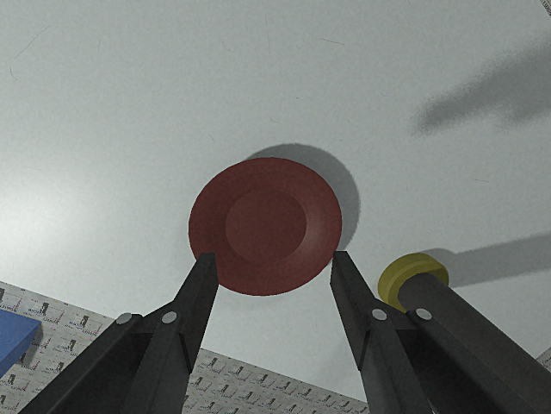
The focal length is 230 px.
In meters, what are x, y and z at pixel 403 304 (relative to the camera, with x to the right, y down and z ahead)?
(0.160, 0.122, 0.290)

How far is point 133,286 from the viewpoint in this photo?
27.1 centimetres

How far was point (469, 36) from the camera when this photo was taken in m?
0.22

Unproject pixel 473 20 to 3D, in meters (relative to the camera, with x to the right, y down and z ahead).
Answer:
(0.183, -0.173, 0.215)

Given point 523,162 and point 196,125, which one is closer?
point 196,125

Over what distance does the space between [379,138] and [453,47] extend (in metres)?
0.10

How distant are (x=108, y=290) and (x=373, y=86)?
0.36 meters

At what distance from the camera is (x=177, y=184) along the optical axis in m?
0.23

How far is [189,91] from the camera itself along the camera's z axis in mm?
207

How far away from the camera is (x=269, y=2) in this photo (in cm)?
19.1

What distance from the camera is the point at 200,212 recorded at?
23.1cm

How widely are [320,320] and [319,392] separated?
59.24 inches

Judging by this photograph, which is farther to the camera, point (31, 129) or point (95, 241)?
point (95, 241)

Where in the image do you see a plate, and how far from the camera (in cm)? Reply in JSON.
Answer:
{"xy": [266, 225], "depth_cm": 25.9}

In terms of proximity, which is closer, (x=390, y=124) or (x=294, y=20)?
(x=294, y=20)

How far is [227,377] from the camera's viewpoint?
1287 millimetres

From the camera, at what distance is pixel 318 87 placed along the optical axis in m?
0.22

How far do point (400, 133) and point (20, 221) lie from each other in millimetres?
395
